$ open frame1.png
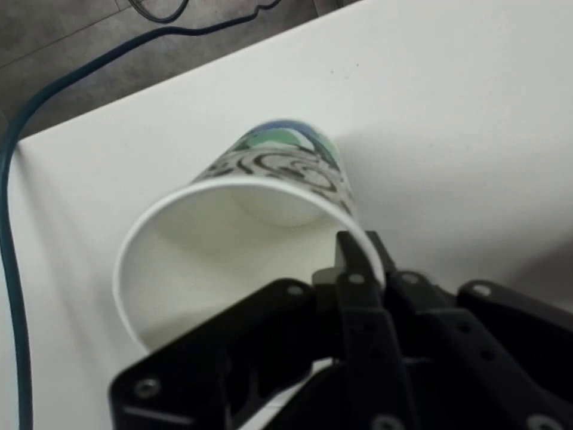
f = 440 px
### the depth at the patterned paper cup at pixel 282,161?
15.0 cm.

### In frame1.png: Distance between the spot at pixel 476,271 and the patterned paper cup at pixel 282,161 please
20.2 cm.

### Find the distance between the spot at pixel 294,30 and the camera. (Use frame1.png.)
26.0 cm.

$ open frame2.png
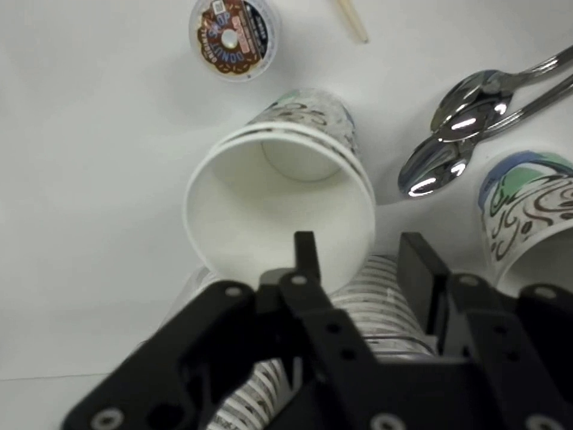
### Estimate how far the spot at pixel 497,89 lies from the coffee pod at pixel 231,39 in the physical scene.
15.7 cm.

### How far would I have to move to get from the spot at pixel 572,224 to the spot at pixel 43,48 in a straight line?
34.0 cm.

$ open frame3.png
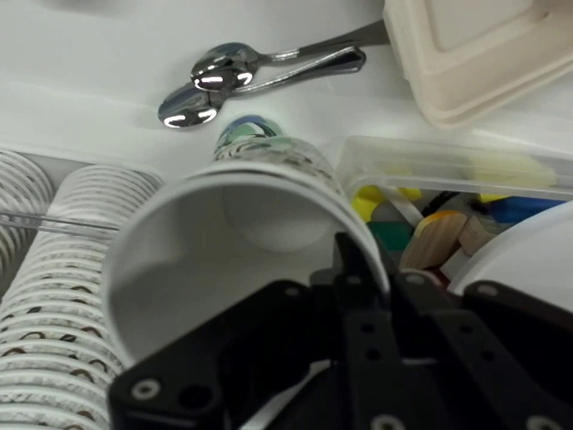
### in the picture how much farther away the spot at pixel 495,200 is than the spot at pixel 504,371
33.1 cm.

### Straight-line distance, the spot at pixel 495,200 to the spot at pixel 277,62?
23.9 cm.

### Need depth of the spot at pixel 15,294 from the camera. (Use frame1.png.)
31.5 cm.

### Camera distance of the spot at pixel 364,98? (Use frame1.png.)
26.5 cm.

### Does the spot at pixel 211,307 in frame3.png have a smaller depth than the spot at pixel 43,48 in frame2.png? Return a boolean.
True

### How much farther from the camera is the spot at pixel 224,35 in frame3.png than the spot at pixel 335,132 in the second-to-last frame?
12.4 cm.

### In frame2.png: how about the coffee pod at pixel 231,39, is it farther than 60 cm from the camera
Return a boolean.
False

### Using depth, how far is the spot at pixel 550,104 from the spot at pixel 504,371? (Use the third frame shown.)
37.4 cm.

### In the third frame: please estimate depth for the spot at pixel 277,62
34.7 cm.

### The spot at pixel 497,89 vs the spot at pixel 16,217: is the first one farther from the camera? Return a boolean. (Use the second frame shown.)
False

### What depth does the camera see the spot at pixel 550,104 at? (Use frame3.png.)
38.3 cm.

